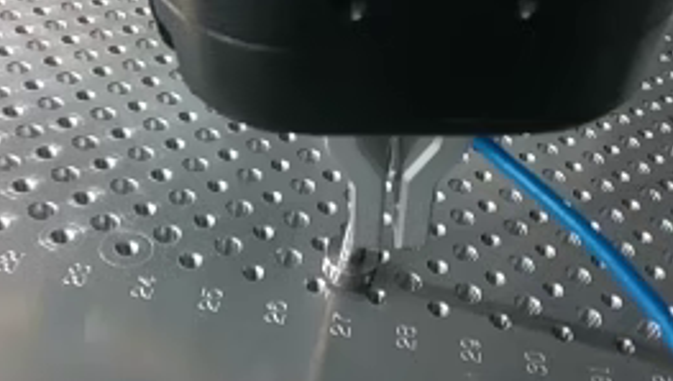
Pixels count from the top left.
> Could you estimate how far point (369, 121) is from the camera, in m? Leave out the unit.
0.091
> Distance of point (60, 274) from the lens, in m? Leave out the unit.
0.229
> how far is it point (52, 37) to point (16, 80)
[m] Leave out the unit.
0.038
